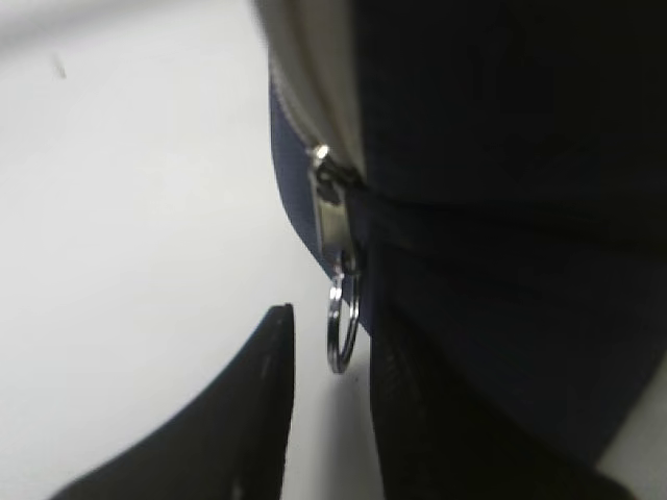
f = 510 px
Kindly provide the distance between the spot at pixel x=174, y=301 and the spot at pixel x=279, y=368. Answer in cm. 11.2 cm
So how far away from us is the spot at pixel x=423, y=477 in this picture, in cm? 6.6 cm
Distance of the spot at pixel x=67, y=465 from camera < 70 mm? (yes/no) no
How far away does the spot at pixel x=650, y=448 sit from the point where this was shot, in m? 0.133 m
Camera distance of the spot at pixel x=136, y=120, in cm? 27.3 cm
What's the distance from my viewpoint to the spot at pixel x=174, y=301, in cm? 19.3 cm
